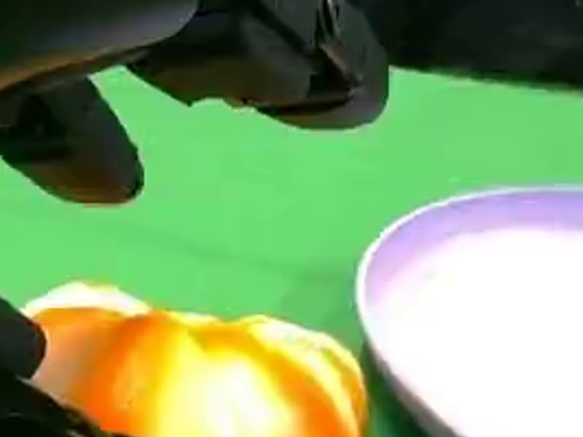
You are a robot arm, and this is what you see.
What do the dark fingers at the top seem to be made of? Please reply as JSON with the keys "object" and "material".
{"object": "dark fingers", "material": "plastic or rubber"}
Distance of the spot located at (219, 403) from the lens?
185 millimeters
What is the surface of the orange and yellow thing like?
It looks lumpy, with rounded bulges and bright glare on it.
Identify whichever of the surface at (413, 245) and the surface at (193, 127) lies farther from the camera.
The surface at (193, 127)
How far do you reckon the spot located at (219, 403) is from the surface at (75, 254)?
167 millimeters
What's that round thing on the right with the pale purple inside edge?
a bowl or deep plate
